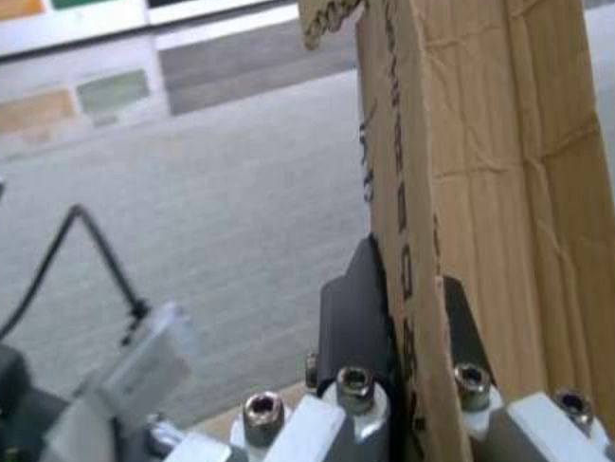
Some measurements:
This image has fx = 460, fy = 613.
The distance from the camera to pixel <47, 163> is 7.9 ft.
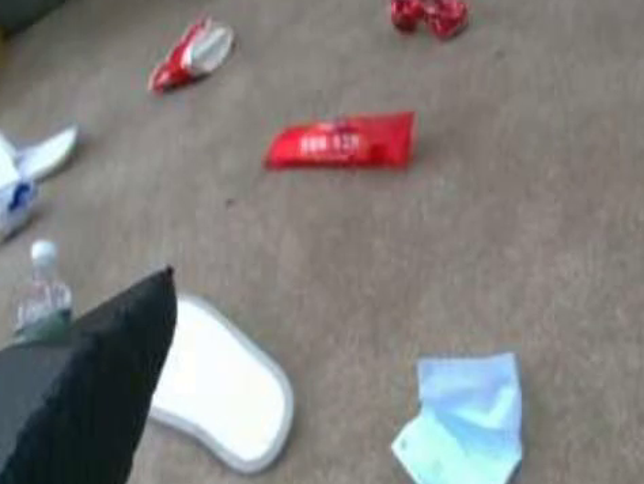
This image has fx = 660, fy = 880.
The distance from the camera to the tissue at <465, 438> is 1.7 ft.
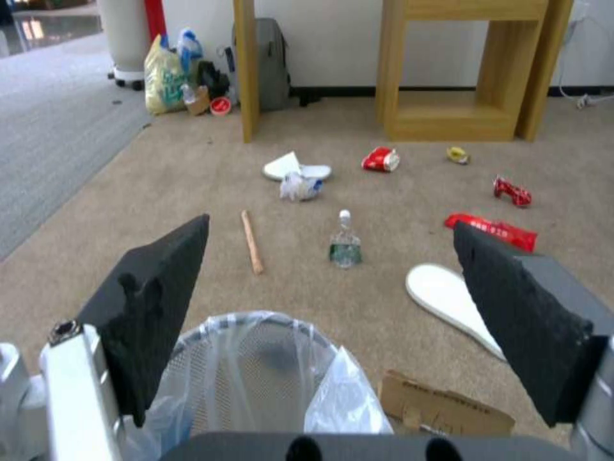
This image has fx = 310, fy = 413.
The distance from the camera to pixel <402, 168> is 4.1 ft.
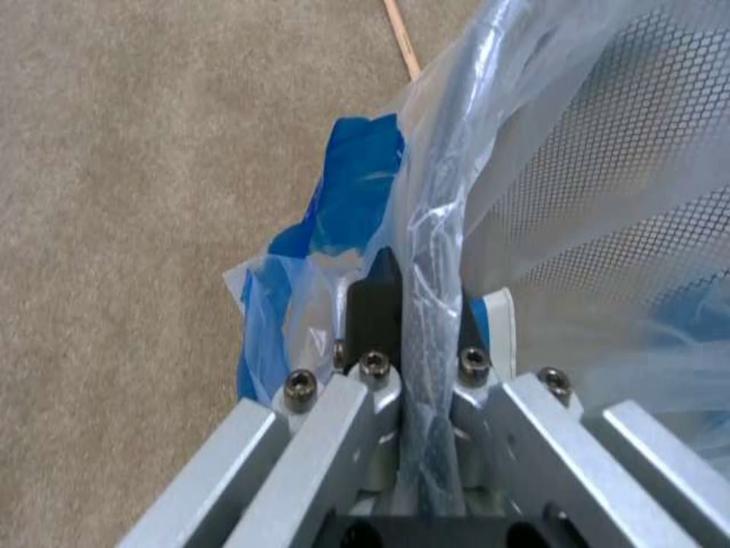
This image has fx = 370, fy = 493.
The distance from the camera to pixel <624, 288> is 0.7 ft.
